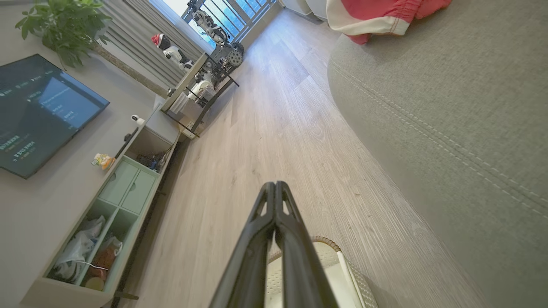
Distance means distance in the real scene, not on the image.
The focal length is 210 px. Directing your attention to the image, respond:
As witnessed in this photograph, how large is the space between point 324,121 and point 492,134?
2.564ft

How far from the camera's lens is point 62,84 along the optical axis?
2126 millimetres

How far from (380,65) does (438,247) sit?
38.3 cm

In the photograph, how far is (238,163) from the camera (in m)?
1.29

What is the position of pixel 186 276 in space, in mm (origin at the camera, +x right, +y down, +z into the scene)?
(-411, 579, 1015)

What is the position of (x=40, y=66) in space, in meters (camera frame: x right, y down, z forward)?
(-2.363, -0.896, 2.063)

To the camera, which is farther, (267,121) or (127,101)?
(127,101)

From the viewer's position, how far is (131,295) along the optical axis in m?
1.30

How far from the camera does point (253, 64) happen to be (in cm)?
246.0

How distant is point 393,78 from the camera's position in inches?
10.03

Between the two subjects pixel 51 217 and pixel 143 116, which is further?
pixel 143 116

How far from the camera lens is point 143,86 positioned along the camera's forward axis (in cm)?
301.9

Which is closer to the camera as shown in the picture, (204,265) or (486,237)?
(486,237)

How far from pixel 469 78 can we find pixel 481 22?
6.3cm

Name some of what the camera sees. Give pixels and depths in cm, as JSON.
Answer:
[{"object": "television", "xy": [43, 111], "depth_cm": 184.8}]

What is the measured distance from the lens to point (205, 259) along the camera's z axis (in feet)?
3.21

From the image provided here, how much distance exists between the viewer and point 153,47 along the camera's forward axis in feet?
10.36

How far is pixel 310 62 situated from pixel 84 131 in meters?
2.24
